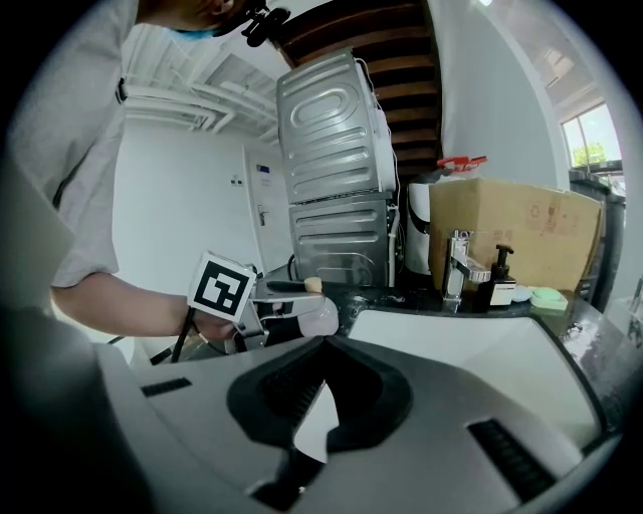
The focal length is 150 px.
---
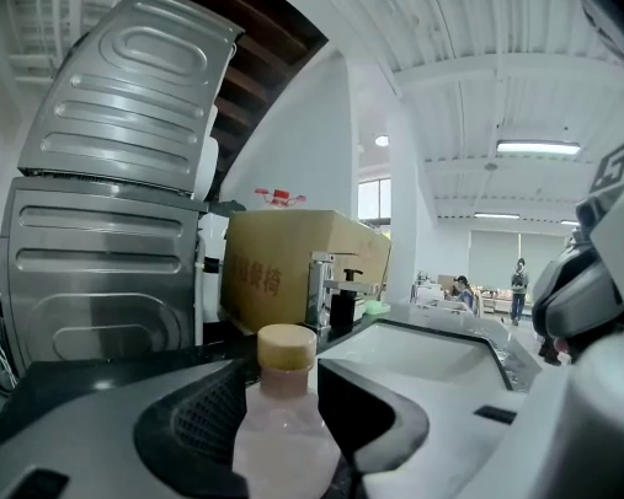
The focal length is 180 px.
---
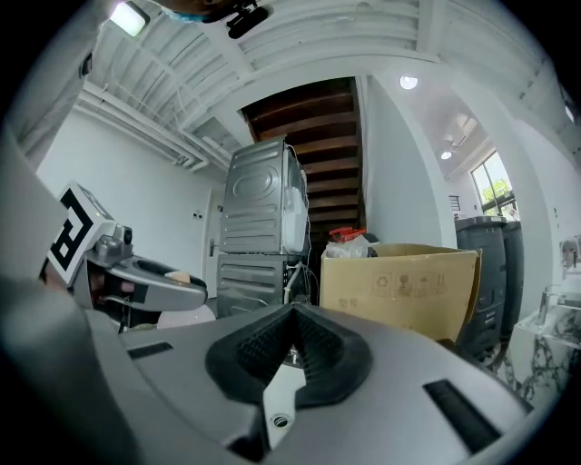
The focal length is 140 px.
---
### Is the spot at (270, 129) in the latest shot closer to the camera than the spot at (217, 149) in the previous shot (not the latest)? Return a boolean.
False

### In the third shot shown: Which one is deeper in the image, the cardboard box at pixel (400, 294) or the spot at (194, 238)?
spot at (194, 238)

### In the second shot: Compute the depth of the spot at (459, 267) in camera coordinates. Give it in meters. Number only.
4.904

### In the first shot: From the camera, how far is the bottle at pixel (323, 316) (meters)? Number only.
0.261

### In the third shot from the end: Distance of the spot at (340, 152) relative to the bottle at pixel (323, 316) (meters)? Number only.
0.668

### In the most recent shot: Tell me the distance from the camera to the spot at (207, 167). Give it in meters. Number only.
2.237

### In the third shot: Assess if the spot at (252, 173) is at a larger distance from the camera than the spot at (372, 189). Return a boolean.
False

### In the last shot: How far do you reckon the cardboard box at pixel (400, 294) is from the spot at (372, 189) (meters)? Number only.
1.540

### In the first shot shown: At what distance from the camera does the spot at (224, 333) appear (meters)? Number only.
0.181

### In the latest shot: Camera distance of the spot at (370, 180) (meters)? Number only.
1.496

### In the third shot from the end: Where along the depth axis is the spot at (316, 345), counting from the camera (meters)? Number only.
0.094

